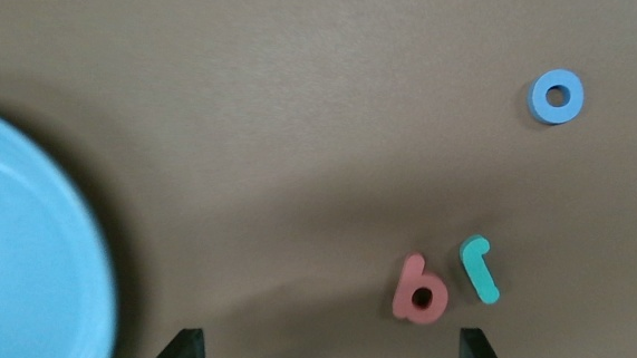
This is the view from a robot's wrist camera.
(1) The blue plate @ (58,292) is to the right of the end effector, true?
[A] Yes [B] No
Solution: B
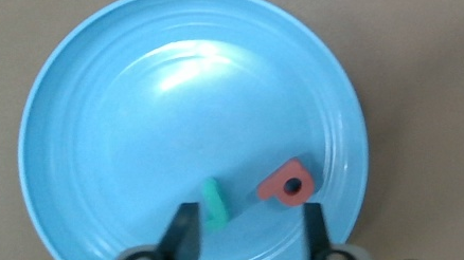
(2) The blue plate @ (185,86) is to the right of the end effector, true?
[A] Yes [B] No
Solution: B
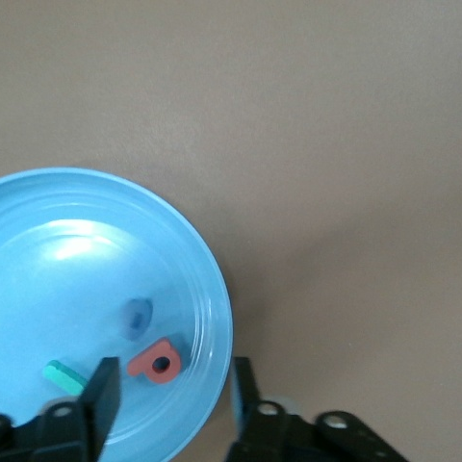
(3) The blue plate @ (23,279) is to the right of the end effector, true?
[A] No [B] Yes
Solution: A
